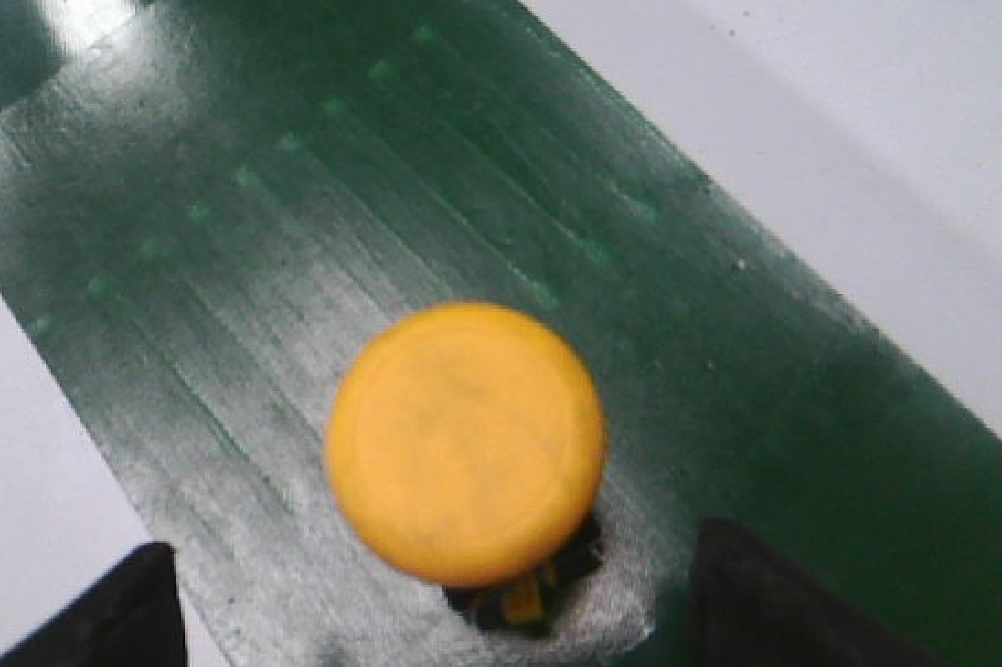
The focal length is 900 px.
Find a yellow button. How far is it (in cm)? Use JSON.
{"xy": [463, 448], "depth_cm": 12.6}
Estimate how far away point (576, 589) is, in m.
0.182
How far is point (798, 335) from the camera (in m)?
0.193
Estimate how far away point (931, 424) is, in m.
0.182
